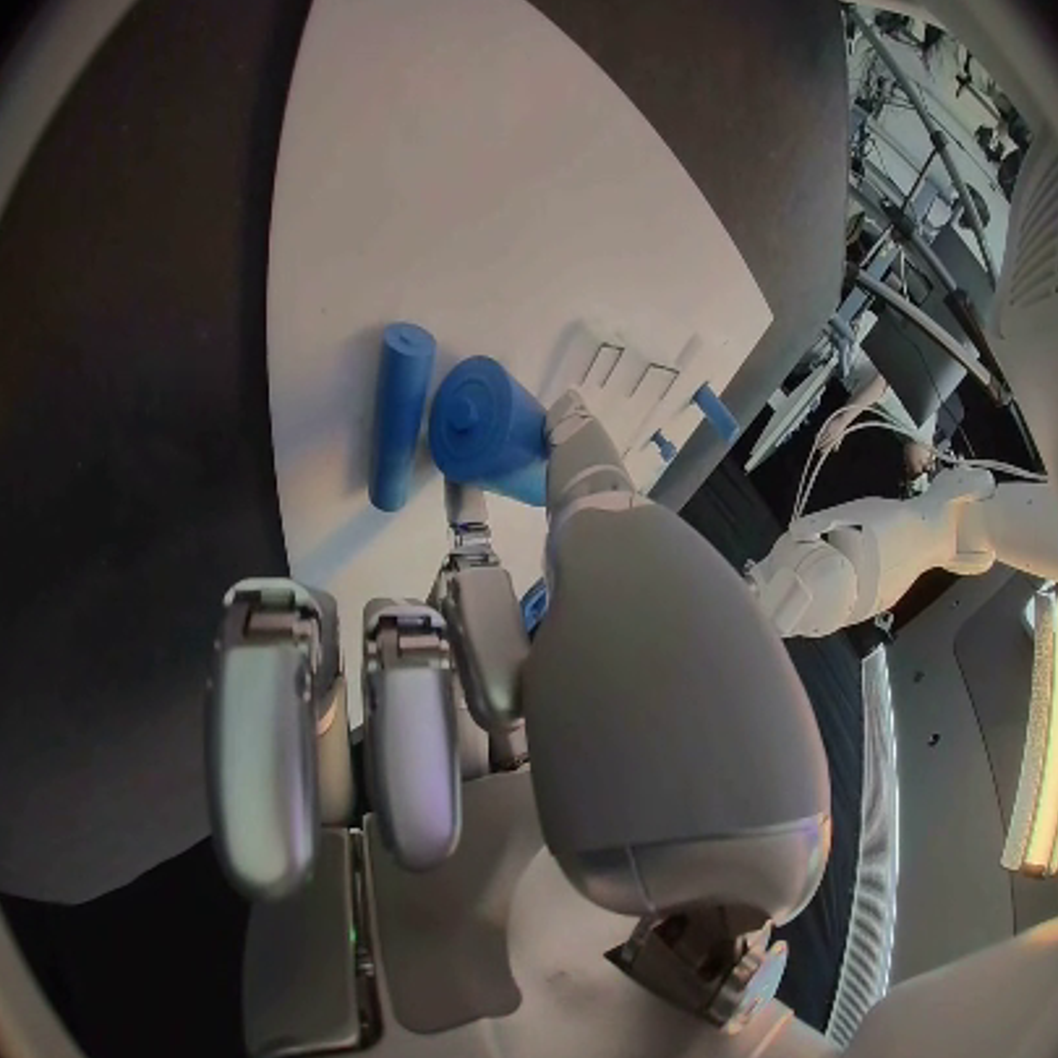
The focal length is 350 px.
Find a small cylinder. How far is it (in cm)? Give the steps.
Location: (400, 419)
Endpoints: (388, 511), (411, 324)
Size in the image = sqrt((411 - 388)**2 + (511 - 324)**2) = 188 px
Real size ~ 4.9 cm
Depth = focal length * real size / size in the image = 350 * 4.9 / 188 = 9.1 cm
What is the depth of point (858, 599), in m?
0.297
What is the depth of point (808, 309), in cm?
34.3
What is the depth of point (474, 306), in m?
0.098
